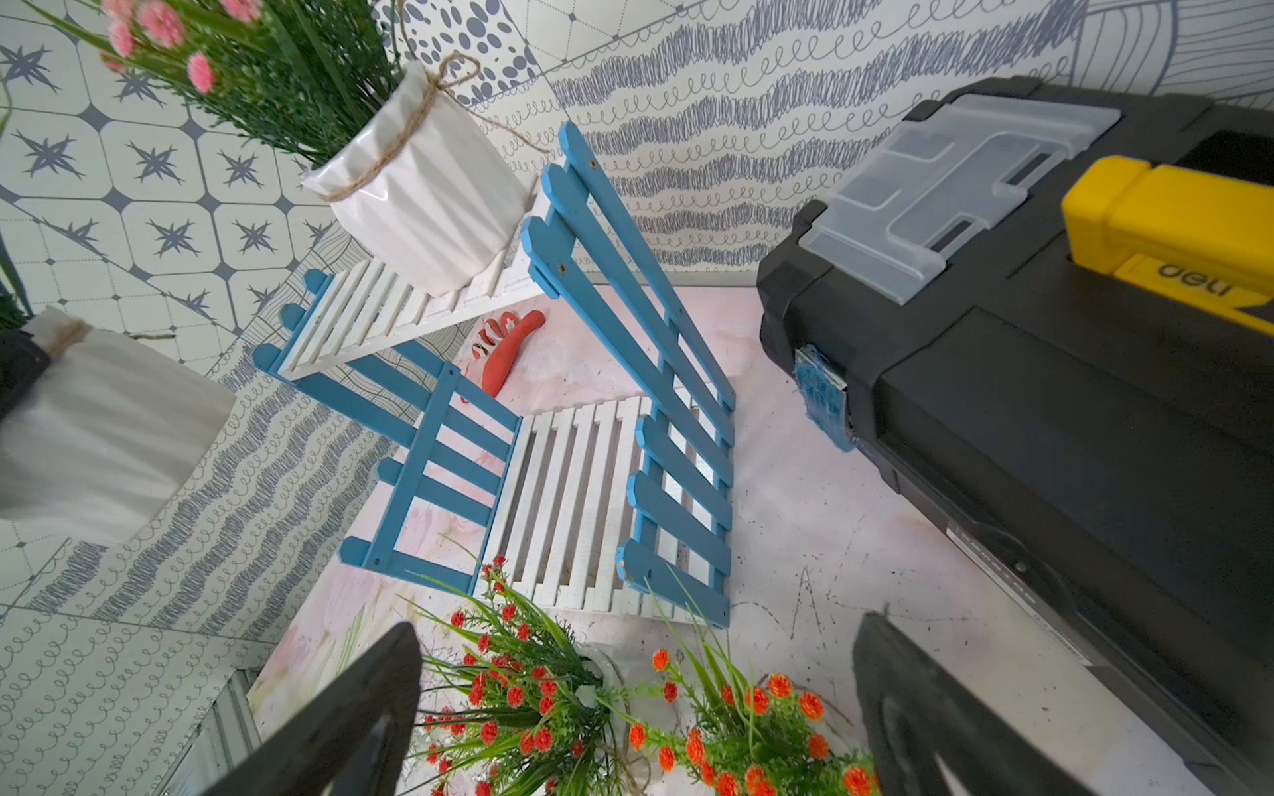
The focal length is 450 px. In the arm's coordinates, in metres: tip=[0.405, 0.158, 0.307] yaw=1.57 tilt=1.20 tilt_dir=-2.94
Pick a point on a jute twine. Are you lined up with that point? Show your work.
Jute twine: at (426, 101)
Spot straight below the gripper: (787, 714)
Error right in the picture ≈ -0.081 m
Error up in the picture ≈ 0.217 m
Picture right, in the arm's axes = (cos(yaw), sin(yaw)) = (cos(1.57), sin(1.57)) = (0.001, 1.000)
Picture up, in the arm's axes = (-sin(yaw), cos(yaw)) = (-1.000, 0.001)
Move = error right · picture right + error up · picture up = -0.081 · (0.001, 1.000) + 0.217 · (-1.000, 0.001) = (-0.217, -0.081) m
New position = tip + move = (0.405, 0.158) + (-0.217, -0.081) = (0.188, 0.077) m
Distance to move = √((-0.217)² + (-0.081)²) = 0.232 m
Lined up (within 0.02 m)? 0.232 ≥ 0.02, so no
